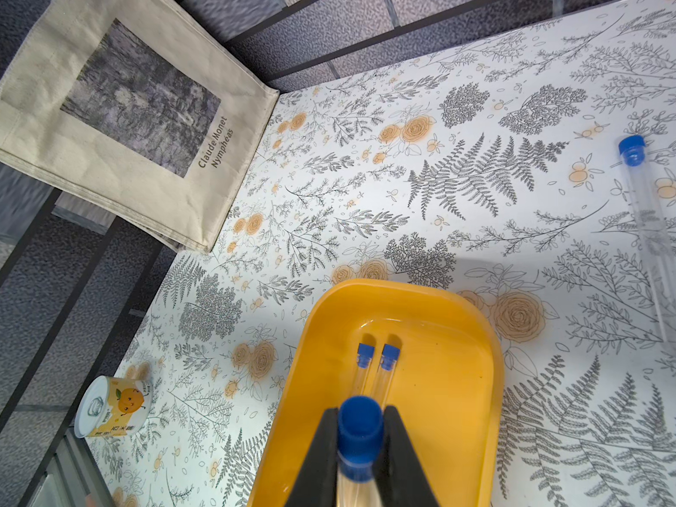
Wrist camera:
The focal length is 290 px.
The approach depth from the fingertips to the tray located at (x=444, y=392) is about 107 millimetres.
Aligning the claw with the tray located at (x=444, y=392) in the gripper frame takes 72 millimetres right and 112 millimetres down.
